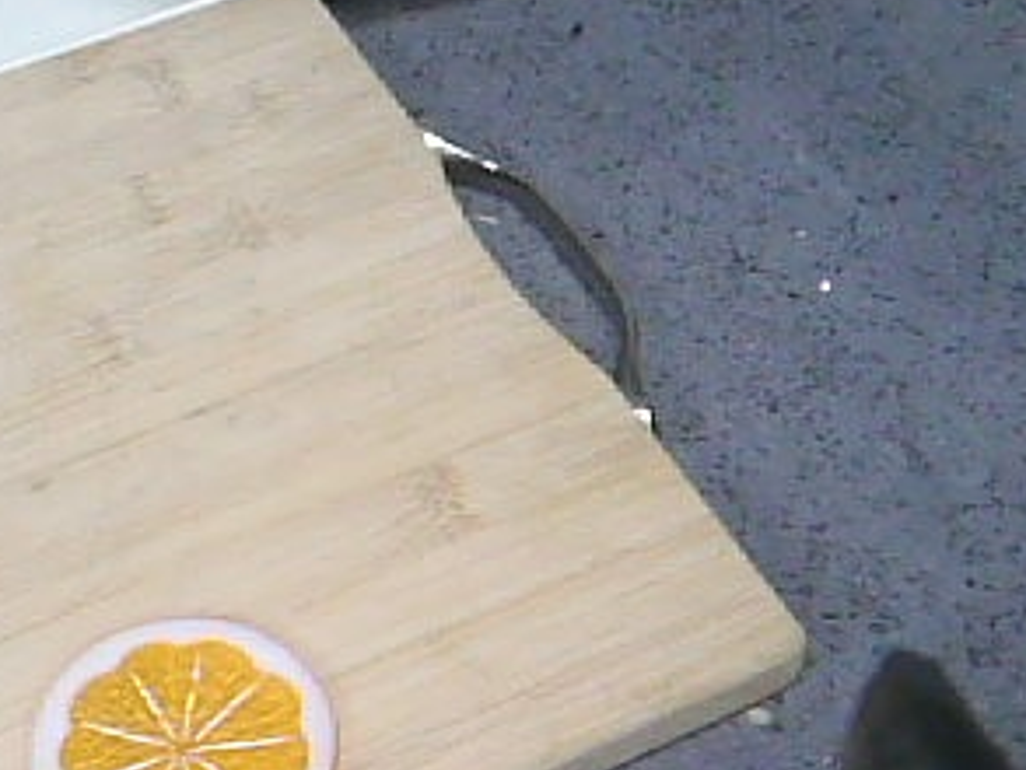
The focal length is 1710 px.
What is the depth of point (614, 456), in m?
0.366
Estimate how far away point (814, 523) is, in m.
0.371
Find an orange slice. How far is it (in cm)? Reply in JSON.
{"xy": [183, 736], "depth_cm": 32.7}
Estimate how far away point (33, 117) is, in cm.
44.0
